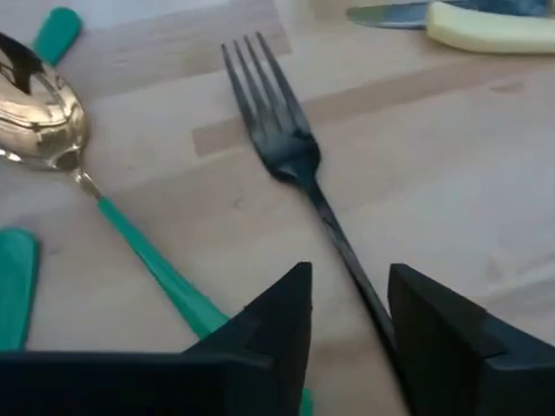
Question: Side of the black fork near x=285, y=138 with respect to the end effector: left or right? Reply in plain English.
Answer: To reach the black fork near x=285, y=138, the hand has to go left.

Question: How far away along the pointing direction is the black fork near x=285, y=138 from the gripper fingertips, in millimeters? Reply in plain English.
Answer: Projected onto the approach axis, the distance from the fingertips to the black fork near x=285, y=138 comes to 73mm.

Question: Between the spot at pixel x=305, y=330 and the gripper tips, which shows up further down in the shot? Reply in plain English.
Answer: In the shot, the spot at pixel x=305, y=330 appears further down.

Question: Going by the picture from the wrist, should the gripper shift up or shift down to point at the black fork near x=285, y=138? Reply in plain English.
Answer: In my own camera frame, to point at the black fork near x=285, y=138 I have to go up.

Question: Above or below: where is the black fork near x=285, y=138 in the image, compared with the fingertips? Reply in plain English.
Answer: The black fork near x=285, y=138 appears above the fingertips in the image.

